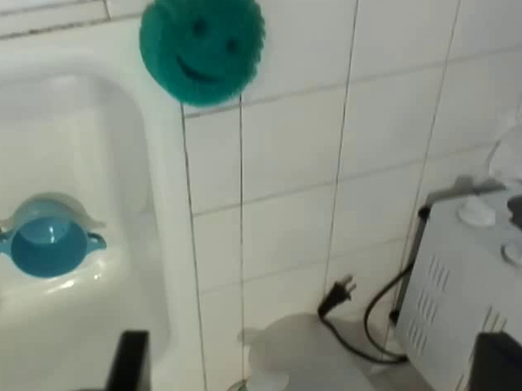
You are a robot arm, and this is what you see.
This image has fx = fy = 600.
is the blue cup over 0.05 meters wide
Yes or no?
yes

Find the depth of the blue cup. Give it in m. Roughly is fine.
Estimated at 0.78 meters.

